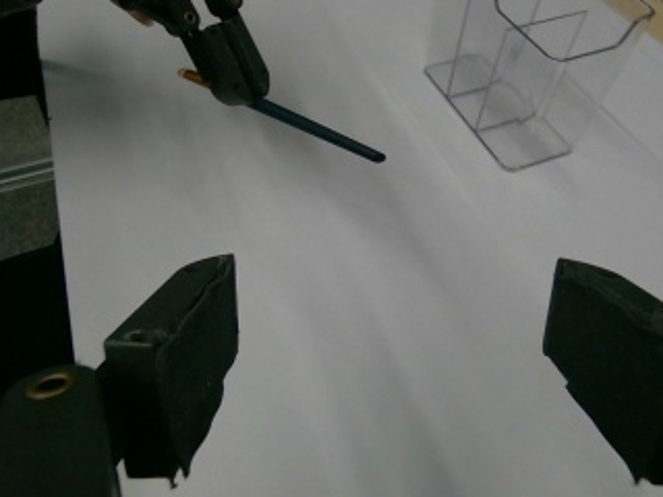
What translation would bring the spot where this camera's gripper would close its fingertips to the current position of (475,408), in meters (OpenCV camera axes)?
(0.060, 0.074, 0.111)

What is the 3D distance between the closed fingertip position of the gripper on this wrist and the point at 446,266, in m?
0.166

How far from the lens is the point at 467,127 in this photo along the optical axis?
33.2 centimetres

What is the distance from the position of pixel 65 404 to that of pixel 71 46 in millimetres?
433

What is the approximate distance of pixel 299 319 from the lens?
0.254 meters

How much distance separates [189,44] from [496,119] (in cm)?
19.4

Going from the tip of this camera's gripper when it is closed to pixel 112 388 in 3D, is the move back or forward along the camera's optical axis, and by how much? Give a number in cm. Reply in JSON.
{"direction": "back", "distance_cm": 4.6}

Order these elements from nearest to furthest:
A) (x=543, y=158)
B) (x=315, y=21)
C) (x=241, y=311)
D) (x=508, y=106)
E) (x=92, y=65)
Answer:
1. (x=241, y=311)
2. (x=508, y=106)
3. (x=543, y=158)
4. (x=92, y=65)
5. (x=315, y=21)

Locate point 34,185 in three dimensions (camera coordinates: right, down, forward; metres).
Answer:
(-0.742, -0.158, 1.147)

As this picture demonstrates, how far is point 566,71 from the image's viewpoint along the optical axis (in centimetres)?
23.8

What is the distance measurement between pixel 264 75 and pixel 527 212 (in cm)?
18.3

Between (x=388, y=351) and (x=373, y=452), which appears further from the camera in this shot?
(x=388, y=351)

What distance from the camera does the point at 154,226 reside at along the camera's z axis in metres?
0.292

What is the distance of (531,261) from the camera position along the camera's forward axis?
268 mm

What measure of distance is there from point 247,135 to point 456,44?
0.162m

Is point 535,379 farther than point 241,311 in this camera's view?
No

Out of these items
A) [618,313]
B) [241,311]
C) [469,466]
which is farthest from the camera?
[241,311]

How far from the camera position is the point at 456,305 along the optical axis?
25.4 centimetres

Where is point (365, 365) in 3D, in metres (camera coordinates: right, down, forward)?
(0.018, 0.062, 0.238)

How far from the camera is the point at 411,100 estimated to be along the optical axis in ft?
1.149

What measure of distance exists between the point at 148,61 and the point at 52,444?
396mm

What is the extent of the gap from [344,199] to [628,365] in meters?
0.234

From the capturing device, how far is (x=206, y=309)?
0.263 ft

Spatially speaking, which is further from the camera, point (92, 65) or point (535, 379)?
point (92, 65)

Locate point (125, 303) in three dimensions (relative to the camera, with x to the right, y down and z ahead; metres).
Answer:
(-0.119, 0.032, 0.264)

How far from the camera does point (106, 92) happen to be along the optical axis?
363 mm

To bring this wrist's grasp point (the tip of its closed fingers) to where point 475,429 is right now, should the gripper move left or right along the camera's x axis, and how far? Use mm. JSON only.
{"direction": "right", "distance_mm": 58}
